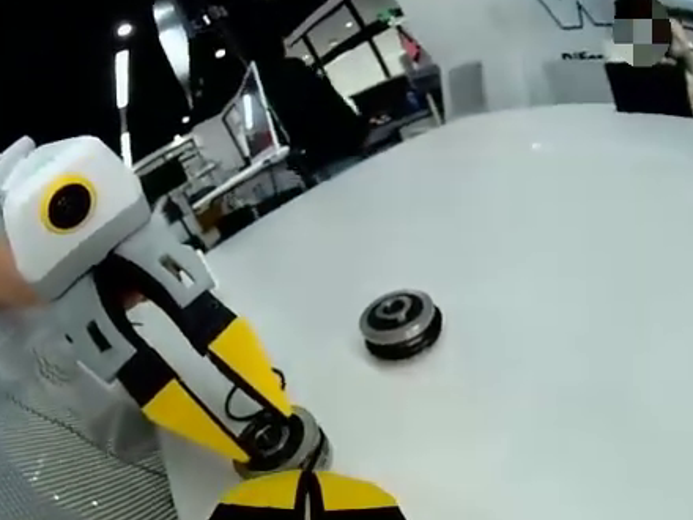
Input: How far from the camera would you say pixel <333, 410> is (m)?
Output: 0.152 m
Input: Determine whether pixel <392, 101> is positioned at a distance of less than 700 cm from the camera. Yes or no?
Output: Yes
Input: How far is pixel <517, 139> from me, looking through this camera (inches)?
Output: 21.1 in
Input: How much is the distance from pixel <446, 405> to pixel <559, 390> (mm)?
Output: 51 mm
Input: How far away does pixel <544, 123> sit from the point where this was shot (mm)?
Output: 610 mm
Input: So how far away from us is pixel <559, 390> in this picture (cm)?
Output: 11.0 cm
